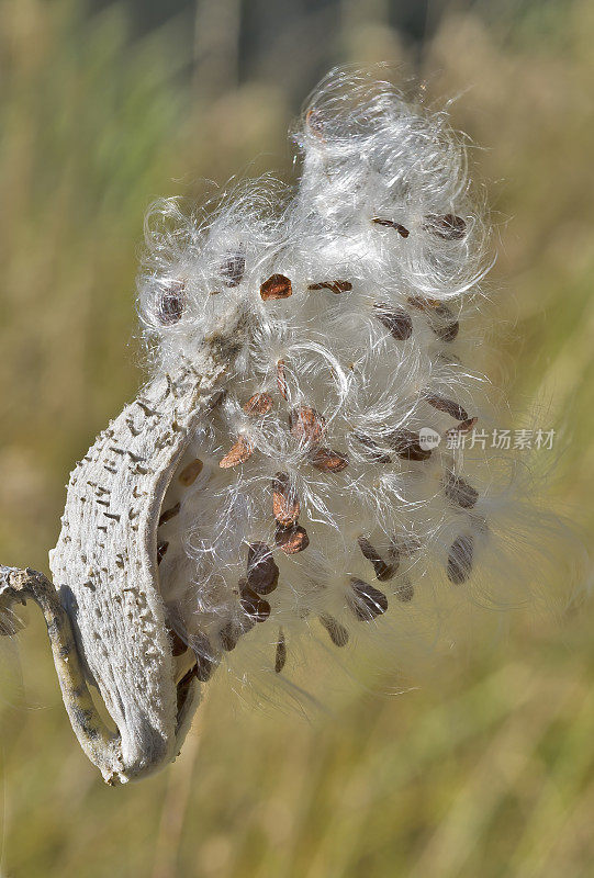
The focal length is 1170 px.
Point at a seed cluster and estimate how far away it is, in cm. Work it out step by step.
Location: (325, 390)
Edge pixels: (281, 671), (369, 82)
Apparent size = sqrt((369 - 281)^2 + (671 - 82)^2) = 596 px
True size: about 8.7 cm
Depth = focal length * true size / apparent size = 1170 * 8.7 / 596 = 17.1 cm
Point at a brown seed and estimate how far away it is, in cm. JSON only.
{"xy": [261, 569], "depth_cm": 16.5}
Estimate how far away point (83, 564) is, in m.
0.168
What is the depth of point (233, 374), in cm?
16.6
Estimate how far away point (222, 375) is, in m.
0.165
